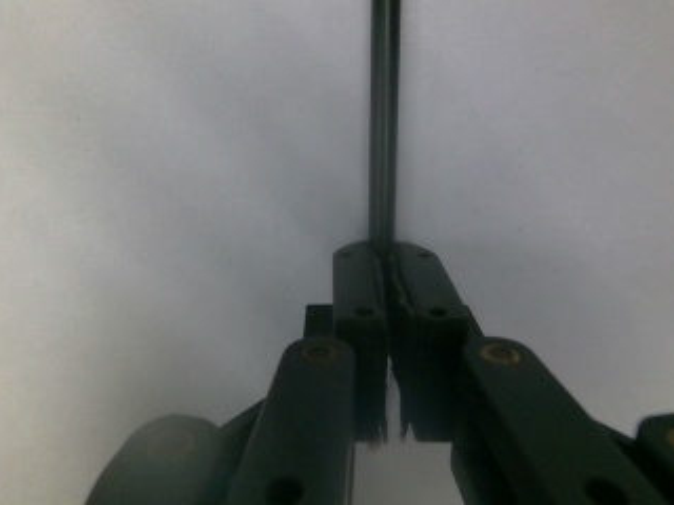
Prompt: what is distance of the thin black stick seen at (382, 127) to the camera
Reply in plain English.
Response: The thin black stick seen at (382, 127) has a depth from the camera of 9.8 centimetres.

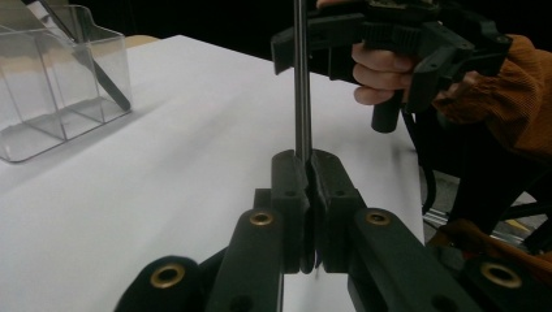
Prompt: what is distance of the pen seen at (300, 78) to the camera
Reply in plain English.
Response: The pen seen at (300, 78) has a depth from the camera of 10.9 centimetres.

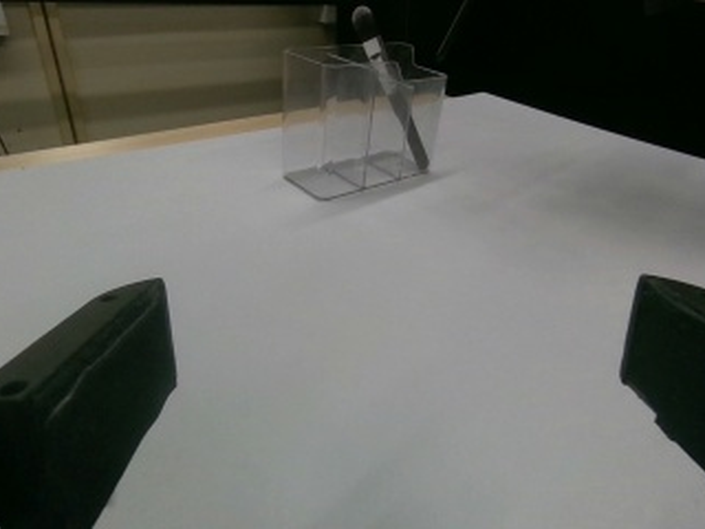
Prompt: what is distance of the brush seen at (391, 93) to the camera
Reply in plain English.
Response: The brush seen at (391, 93) has a depth from the camera of 35.6 centimetres.

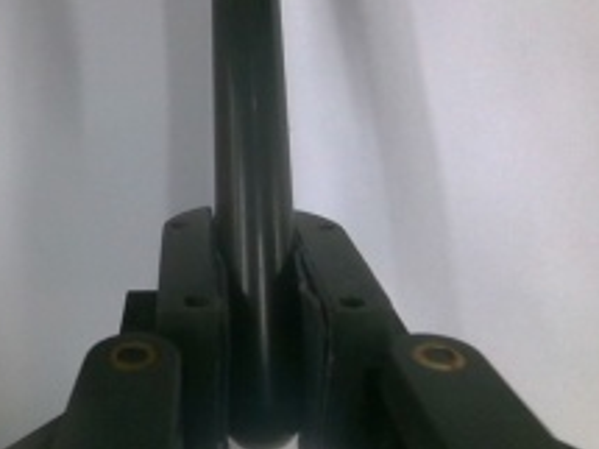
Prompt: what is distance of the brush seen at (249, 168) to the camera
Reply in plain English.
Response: The brush seen at (249, 168) has a depth from the camera of 8.8 centimetres.

